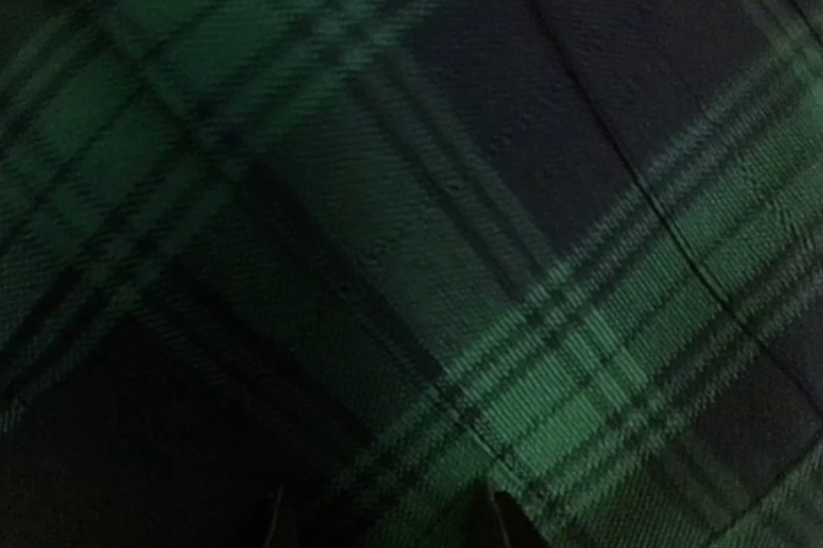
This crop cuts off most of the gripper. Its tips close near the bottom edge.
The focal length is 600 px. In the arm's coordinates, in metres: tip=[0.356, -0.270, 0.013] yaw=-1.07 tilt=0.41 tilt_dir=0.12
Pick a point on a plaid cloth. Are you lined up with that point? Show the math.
Plaid cloth: at (400, 142)
Spot straight below the gripper: (385, 514)
Offset right in the image: about 0.004 m
Offset up in the image: about 0.064 m
Image right, in the arm's axes = (cos(yaw), sin(yaw)) = (cos(-1.07), sin(-1.07)) = (0.480, -0.877)
Image up, in the arm's axes = (-sin(yaw), cos(yaw)) = (0.877, 0.480)
Move = offset right * image right + offset up * image up = 0.004 * (0.480, -0.877) + 0.064 * (0.877, 0.480) = (0.058, 0.027) m
New position = tip + move = (0.356, -0.270) + (0.058, 0.027) = (0.414, -0.243) m
Length of the move = sqrt(0.058^2 + 0.027^2) = 0.064 m
Lined up (within 0.02 m)? 0.064 >= 0.02, so no
